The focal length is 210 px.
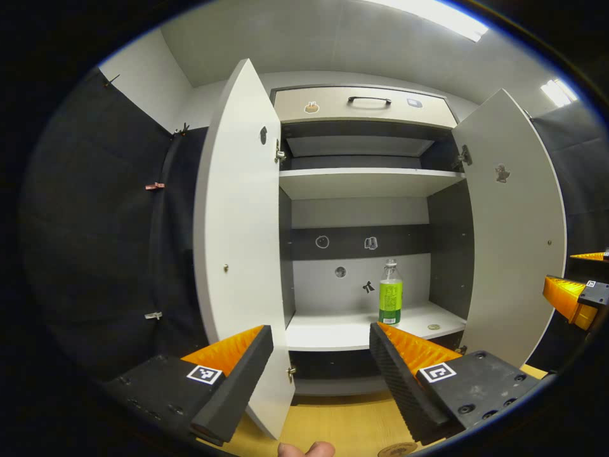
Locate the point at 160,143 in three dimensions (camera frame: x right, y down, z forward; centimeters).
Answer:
(-80.9, -53.3, 81.4)

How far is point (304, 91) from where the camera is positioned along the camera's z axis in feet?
1.47

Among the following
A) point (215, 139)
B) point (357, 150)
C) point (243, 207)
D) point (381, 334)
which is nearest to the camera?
point (381, 334)

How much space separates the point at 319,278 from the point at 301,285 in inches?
2.67

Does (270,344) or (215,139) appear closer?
(270,344)

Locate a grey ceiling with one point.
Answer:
(307, 38)

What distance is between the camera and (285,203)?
0.59 metres

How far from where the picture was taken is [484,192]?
315mm

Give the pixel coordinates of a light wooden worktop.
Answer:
(346, 425)

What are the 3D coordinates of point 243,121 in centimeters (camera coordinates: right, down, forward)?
(-8.7, -16.8, 23.7)

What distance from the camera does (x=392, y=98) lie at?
41.4cm

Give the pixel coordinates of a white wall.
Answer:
[136, 82]

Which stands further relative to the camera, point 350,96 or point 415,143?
point 415,143

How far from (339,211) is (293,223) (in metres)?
0.16

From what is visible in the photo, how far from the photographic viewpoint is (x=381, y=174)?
448 millimetres

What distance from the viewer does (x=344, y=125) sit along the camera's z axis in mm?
463

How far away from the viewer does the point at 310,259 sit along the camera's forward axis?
0.68 metres

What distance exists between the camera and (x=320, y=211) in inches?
27.08

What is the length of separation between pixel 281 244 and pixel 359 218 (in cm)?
30.8

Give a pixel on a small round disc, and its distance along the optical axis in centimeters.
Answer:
[434, 327], 40.0 centimeters

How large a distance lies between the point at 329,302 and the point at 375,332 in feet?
1.90
